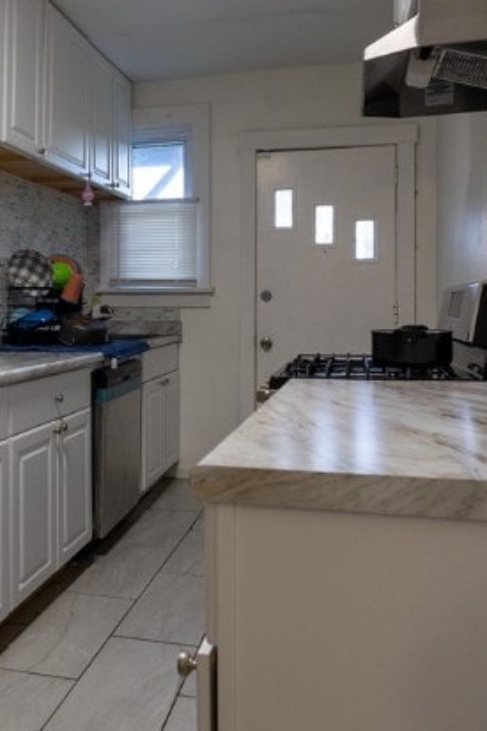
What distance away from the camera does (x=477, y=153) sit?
264 centimetres

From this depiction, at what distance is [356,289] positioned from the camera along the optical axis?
4.20 metres

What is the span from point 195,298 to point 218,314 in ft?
0.57

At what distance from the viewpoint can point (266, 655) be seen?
67cm

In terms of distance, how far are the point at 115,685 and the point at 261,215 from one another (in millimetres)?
3014

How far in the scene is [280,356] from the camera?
428 cm

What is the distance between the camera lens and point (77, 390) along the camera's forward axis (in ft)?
9.11

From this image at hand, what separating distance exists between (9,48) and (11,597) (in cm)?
208

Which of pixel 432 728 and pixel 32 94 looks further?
pixel 32 94

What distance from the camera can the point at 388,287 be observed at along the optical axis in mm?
4165

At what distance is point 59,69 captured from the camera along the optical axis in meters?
3.28

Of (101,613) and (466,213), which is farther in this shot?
(466,213)

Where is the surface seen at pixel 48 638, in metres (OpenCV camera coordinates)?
(-0.65, 0.91, 2.24)

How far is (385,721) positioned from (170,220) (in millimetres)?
4004

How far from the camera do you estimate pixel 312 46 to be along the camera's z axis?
393 centimetres

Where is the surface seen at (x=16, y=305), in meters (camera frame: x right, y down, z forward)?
(-1.08, -0.28, 3.35)

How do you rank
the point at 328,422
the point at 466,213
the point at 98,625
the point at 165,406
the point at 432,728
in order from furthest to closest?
the point at 165,406
the point at 466,213
the point at 98,625
the point at 328,422
the point at 432,728

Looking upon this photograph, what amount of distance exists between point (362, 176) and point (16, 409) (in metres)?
2.70

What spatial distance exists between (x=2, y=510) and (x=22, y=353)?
97cm

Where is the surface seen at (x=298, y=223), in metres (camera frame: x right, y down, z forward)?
(0.31, -0.82, 4.27)

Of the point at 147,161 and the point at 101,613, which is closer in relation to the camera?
the point at 101,613

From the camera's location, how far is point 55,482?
2555mm

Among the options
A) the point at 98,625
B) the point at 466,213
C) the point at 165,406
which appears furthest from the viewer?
the point at 165,406
